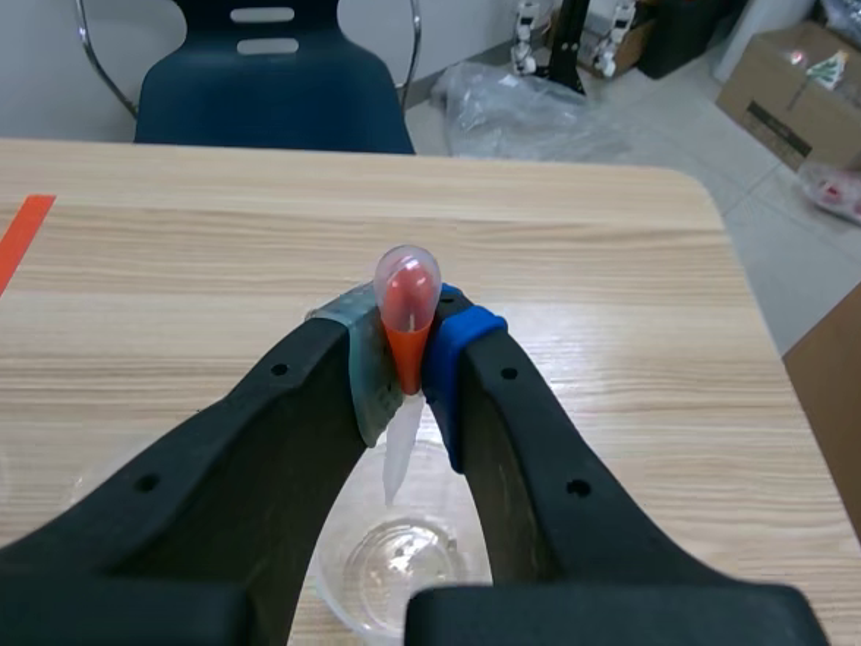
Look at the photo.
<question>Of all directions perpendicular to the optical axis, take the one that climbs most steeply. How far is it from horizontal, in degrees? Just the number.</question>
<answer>33</answer>
